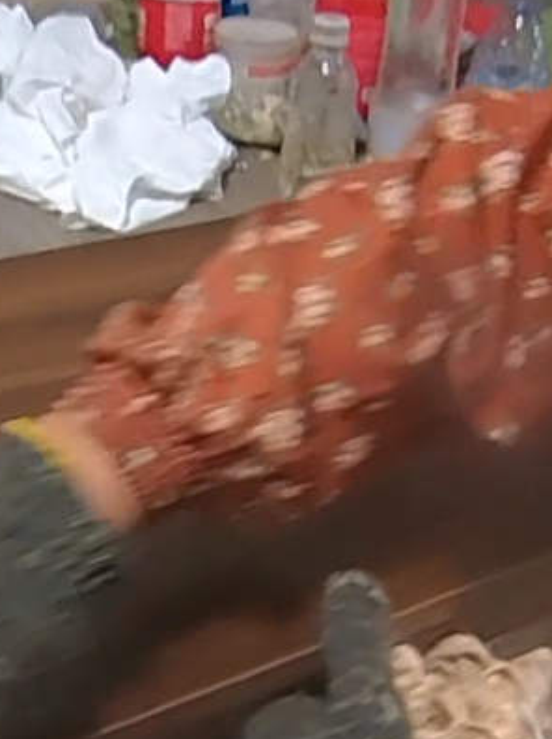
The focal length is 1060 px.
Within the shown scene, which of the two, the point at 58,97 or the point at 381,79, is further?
the point at 381,79

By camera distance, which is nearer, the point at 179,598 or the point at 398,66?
the point at 179,598

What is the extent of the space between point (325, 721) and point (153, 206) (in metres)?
0.575

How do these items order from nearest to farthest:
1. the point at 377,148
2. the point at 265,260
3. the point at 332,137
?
the point at 265,260 < the point at 332,137 < the point at 377,148

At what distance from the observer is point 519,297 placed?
13.65 inches

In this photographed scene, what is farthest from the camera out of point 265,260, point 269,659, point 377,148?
point 377,148

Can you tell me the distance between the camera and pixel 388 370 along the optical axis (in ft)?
1.129

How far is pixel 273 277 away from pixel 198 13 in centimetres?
77.0

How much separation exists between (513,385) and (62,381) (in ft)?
0.872

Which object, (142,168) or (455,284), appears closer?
(455,284)

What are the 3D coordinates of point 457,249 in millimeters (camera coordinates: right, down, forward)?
(61, -41, 360)

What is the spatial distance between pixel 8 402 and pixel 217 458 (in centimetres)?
21.7

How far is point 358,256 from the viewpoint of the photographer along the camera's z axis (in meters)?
0.344

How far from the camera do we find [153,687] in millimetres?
379

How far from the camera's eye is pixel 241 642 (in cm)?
39.8

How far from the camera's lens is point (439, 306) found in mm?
362

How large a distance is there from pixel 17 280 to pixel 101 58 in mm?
425

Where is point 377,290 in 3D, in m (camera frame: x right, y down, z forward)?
(0.033, -0.026, 0.344)

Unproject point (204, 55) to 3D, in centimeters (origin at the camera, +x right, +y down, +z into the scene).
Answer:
(-6.8, -29.9, 100.0)

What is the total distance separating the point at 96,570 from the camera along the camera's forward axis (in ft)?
1.049

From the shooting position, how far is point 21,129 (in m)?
0.891

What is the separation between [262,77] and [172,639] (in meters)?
0.734

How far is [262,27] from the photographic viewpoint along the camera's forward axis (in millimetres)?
1050
